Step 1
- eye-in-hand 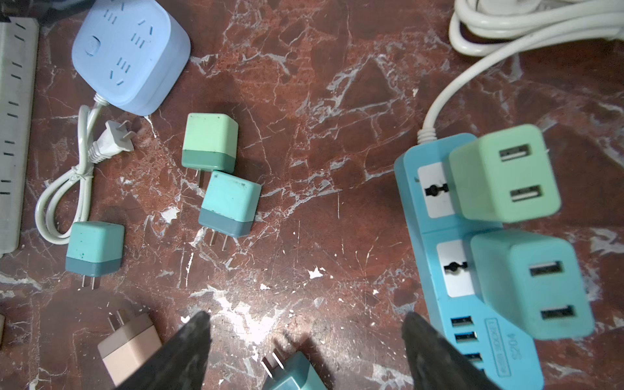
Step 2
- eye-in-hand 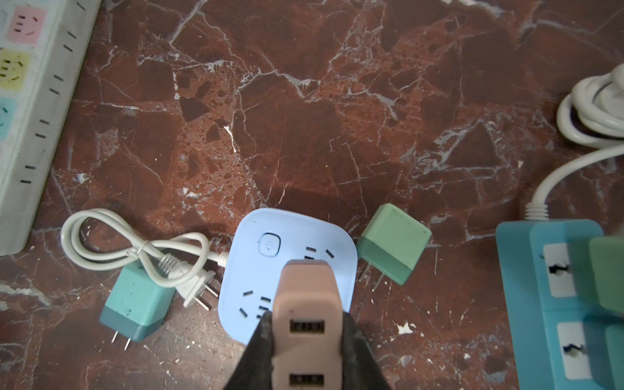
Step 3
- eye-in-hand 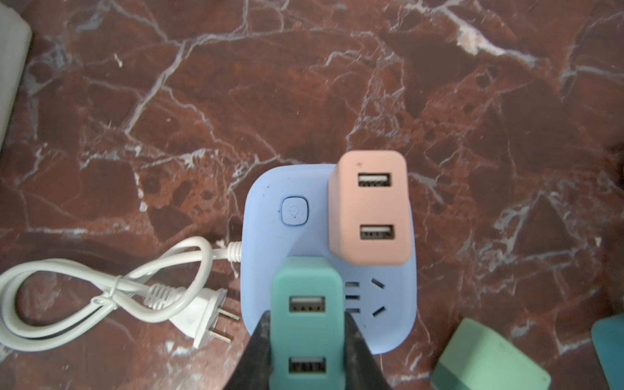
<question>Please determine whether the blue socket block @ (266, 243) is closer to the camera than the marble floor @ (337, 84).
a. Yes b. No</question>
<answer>a.</answer>
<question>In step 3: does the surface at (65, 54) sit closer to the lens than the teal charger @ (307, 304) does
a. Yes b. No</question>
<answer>b.</answer>
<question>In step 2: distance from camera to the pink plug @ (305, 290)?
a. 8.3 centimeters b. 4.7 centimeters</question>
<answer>a.</answer>
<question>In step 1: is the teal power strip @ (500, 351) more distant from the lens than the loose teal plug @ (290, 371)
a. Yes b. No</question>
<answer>b.</answer>
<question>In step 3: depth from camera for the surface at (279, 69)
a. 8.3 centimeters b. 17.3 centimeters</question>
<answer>b.</answer>
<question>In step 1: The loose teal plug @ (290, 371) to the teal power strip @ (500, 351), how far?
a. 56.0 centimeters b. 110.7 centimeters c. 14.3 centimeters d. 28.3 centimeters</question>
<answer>c.</answer>
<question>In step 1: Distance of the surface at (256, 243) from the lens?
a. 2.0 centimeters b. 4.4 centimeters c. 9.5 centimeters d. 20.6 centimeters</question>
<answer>d.</answer>
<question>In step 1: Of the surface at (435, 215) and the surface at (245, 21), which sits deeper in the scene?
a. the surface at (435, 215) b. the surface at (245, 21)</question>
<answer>b.</answer>
